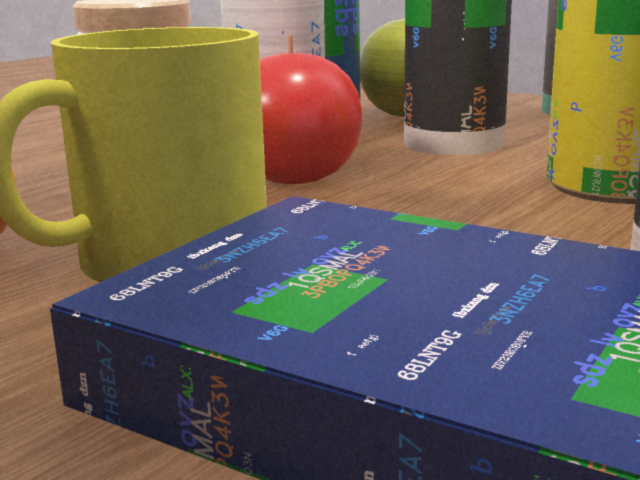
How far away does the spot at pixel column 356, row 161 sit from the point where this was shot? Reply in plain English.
Its depth is about 525 millimeters.
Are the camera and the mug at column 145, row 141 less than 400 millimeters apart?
yes
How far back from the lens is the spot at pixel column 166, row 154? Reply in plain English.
That's 317 millimeters.
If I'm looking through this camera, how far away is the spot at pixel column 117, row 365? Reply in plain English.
Maybe 231 millimeters.
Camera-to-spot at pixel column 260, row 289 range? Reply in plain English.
About 247 millimeters.
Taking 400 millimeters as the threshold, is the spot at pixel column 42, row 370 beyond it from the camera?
no
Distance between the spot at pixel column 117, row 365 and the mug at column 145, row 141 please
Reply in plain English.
The distance is about 111 millimeters.
